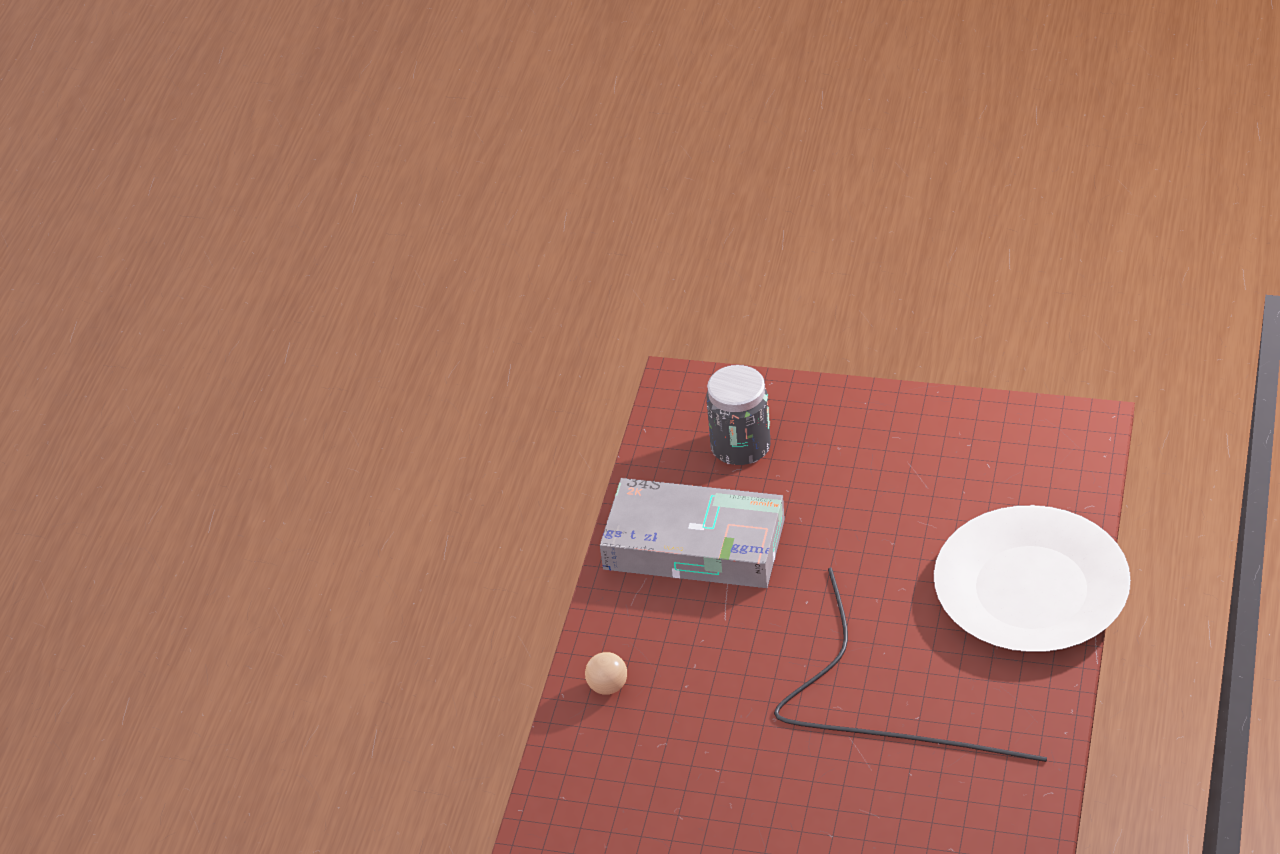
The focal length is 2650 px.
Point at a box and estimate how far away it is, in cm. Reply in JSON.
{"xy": [693, 532], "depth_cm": 279.2}
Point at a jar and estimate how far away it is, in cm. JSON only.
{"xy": [738, 415], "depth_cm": 285.2}
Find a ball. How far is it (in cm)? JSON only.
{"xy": [606, 673], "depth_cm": 266.9}
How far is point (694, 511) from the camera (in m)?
2.814
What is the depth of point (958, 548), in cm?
277.7
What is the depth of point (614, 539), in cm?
279.5
